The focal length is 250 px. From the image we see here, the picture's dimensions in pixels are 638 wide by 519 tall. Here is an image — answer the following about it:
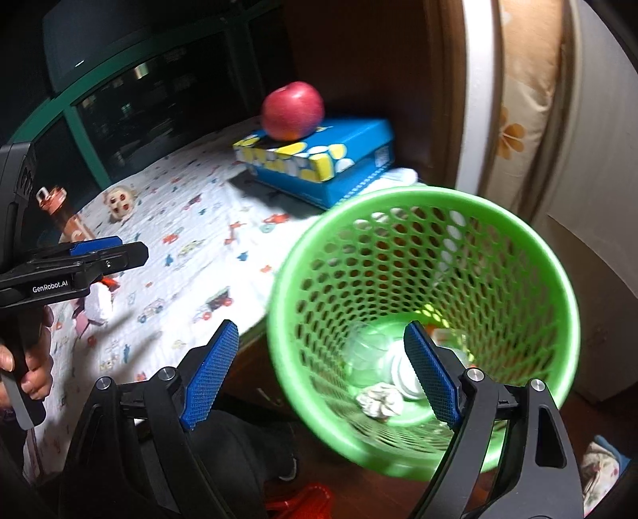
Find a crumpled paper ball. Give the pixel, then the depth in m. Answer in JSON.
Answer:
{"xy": [378, 401], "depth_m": 0.289}

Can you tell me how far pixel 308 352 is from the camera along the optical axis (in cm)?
19.5

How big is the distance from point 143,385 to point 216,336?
4.0 centimetres

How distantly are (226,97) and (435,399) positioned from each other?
0.98 m

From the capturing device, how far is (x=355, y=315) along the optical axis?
1.123 ft

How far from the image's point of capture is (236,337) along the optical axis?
112 mm

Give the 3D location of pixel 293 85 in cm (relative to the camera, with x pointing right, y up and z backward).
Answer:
(-3.7, 23.3, -27.2)

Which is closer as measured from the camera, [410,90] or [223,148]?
[410,90]

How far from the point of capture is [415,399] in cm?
30.2

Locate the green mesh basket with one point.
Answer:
(518, 247)

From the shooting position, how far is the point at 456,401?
6.1 cm

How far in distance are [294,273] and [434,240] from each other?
0.606 ft

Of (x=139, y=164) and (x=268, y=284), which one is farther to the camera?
(x=139, y=164)

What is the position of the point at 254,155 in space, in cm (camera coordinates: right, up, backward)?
(-10.3, 15.8, -34.8)

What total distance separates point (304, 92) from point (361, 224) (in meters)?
0.19

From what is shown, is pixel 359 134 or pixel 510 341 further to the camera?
pixel 359 134

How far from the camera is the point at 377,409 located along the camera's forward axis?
0.28 metres

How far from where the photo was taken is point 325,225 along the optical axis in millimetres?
232

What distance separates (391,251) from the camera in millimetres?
297
